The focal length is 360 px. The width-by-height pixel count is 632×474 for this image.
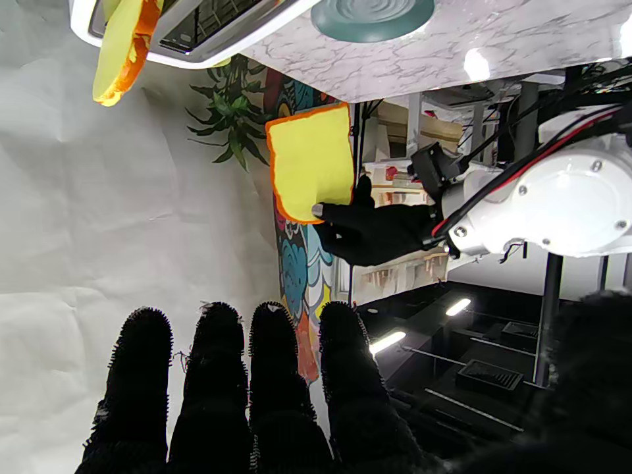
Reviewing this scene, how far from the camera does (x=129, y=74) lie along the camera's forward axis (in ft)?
0.704

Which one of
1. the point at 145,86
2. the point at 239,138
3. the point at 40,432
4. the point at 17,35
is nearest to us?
the point at 40,432

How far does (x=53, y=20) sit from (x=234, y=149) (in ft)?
1.655

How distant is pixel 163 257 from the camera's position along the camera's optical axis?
834 mm

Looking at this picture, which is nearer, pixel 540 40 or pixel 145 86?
pixel 540 40

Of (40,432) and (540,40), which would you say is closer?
(40,432)

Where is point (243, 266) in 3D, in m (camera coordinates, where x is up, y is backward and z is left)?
(-0.086, -1.033, 0.214)

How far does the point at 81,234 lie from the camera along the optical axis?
716mm

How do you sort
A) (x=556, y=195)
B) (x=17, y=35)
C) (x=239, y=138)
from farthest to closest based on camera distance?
(x=239, y=138), (x=17, y=35), (x=556, y=195)

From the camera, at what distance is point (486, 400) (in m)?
3.942

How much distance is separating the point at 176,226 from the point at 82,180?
0.742ft

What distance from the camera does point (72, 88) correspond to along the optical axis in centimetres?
74.0

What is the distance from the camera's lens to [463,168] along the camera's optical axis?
0.354 m

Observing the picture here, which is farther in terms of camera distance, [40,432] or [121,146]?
[121,146]

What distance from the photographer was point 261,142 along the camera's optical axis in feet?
3.784

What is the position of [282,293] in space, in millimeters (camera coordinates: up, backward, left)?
(-191, -1210, 116)

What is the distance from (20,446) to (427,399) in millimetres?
4058

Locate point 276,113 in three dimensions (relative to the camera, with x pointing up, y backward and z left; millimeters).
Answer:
(431, -1255, 140)

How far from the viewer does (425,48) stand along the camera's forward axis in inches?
28.24

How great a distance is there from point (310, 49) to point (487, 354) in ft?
16.673

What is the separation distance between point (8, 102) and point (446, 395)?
14.490 ft

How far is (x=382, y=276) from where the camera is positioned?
3.112 m

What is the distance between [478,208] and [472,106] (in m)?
3.857
